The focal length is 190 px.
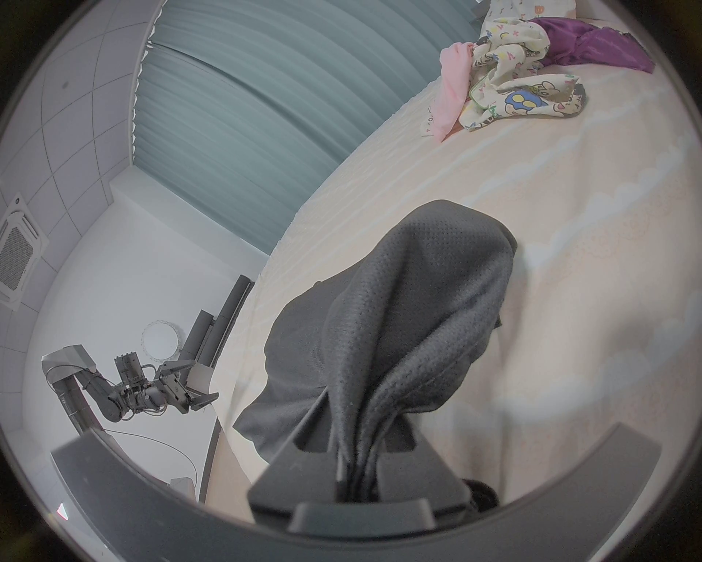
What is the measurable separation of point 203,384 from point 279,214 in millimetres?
2223

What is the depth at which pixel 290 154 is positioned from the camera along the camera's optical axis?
1410mm

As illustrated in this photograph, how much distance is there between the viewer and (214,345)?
178.5 centimetres

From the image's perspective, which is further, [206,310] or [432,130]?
[206,310]

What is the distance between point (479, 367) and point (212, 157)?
2380 mm

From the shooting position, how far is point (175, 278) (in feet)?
5.785

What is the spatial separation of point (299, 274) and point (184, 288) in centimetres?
232.3

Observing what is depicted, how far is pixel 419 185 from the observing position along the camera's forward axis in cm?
21.1

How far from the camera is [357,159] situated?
0.703 m

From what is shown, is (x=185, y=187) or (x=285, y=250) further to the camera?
(x=185, y=187)

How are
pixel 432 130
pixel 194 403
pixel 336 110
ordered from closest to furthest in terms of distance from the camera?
pixel 432 130 → pixel 194 403 → pixel 336 110

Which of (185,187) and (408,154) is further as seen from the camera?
(185,187)

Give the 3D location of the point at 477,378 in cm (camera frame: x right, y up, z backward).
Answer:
(6.3, -4.7, -7.6)

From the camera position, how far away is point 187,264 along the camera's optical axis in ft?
6.171

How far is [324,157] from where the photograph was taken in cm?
140.5

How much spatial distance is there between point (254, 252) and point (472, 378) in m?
2.767

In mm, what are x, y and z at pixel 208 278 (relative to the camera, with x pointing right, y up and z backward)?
(-1765, 36, -2020)

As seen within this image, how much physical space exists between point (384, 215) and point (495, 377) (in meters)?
0.218

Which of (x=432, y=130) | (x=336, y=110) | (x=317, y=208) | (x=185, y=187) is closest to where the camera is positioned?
(x=432, y=130)

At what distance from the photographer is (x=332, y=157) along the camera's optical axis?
1395 millimetres

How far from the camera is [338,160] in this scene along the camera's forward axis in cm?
141.4

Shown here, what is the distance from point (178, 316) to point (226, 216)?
133.1 centimetres

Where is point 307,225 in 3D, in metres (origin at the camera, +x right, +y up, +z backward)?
(-0.160, 0.206, -0.681)
